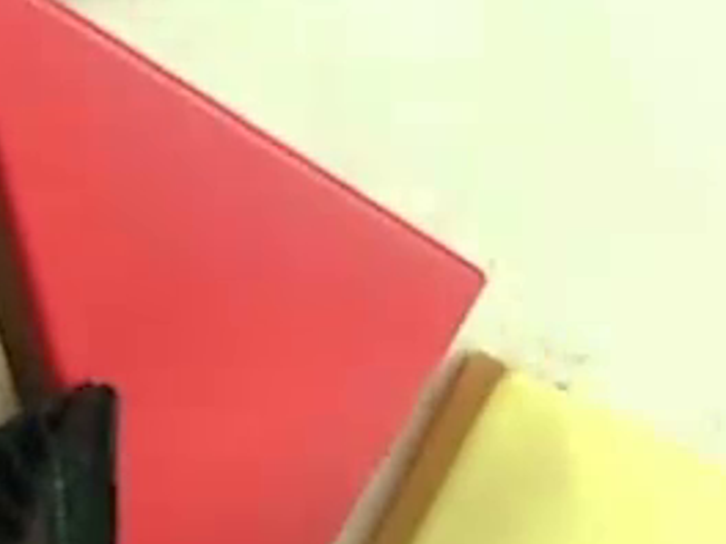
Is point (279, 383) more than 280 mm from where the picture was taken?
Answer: No.
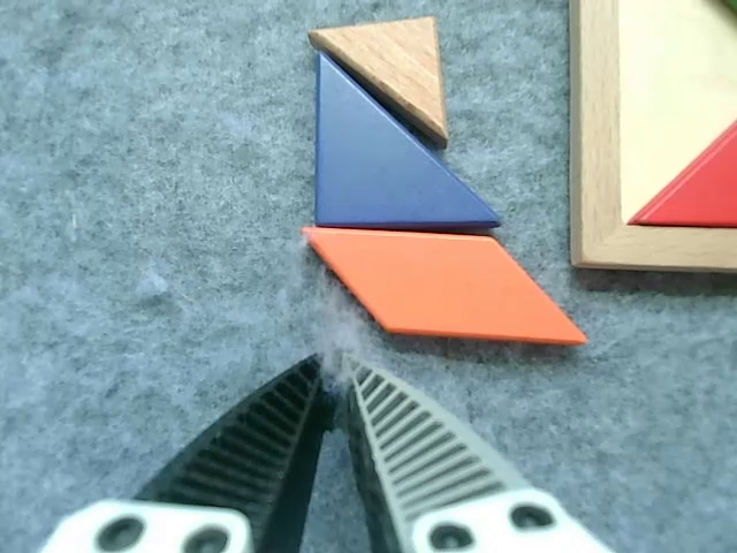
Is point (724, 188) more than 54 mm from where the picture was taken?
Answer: Yes.
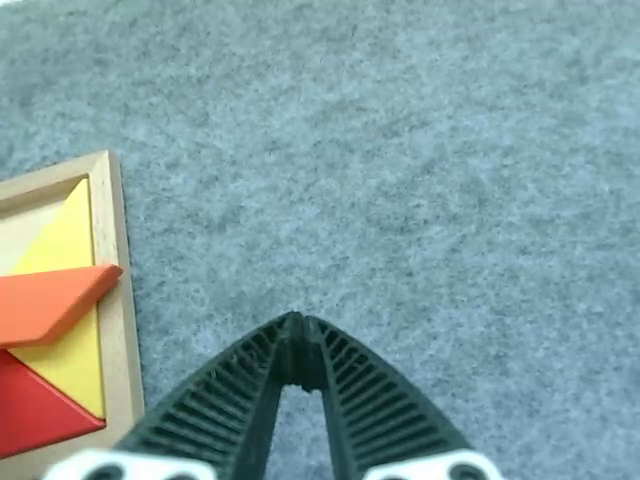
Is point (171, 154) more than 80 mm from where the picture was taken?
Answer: Yes.
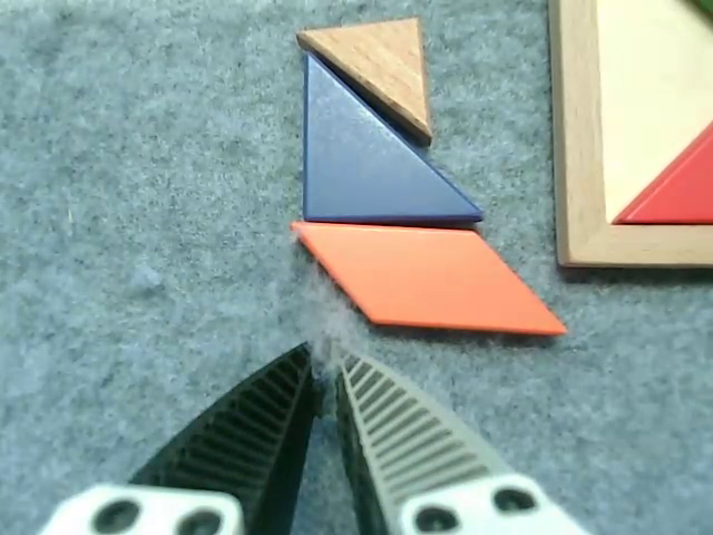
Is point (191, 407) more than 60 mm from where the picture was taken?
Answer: Yes.
